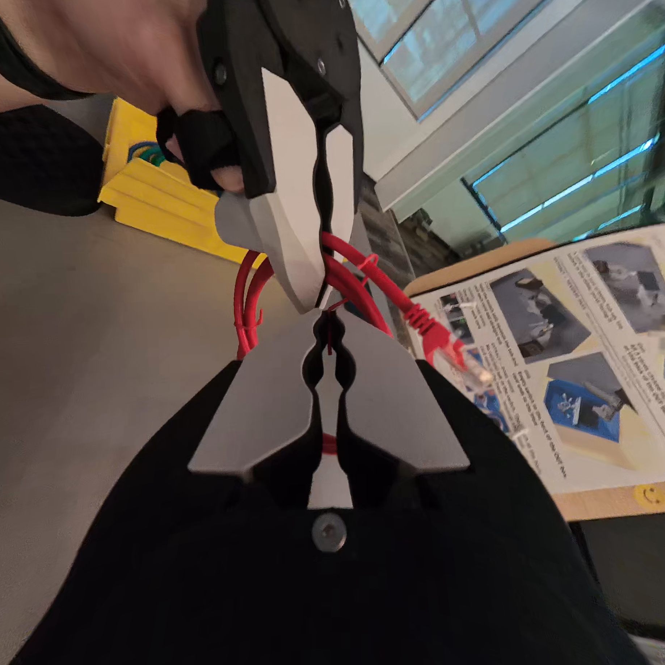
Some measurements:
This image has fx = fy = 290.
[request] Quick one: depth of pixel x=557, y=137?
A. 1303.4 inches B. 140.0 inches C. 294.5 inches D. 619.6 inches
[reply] B.
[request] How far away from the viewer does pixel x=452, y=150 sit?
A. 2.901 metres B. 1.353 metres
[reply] A.
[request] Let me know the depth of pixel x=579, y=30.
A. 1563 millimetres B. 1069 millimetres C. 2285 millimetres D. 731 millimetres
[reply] C.
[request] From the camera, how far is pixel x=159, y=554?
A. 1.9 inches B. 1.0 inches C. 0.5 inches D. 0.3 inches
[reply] A.
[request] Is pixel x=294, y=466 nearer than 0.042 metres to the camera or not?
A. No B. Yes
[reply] A.
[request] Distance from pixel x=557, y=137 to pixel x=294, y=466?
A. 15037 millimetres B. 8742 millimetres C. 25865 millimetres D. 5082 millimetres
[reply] D.
